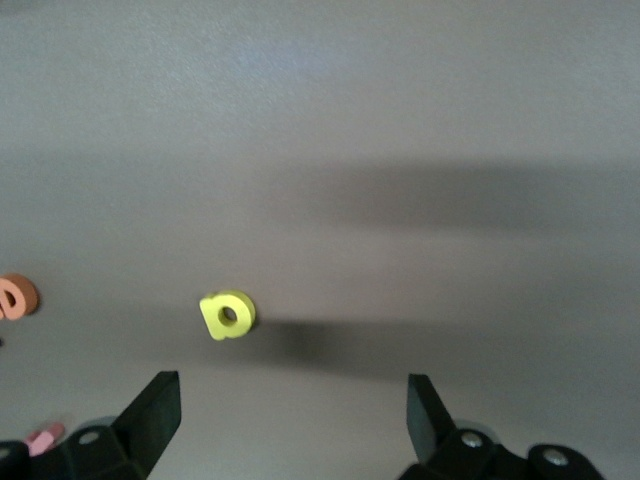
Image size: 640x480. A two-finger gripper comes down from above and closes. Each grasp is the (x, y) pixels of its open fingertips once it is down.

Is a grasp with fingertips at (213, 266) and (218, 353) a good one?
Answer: Yes

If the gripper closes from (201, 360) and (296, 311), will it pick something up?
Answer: No

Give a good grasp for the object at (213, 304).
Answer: [[191, 318], [273, 302]]

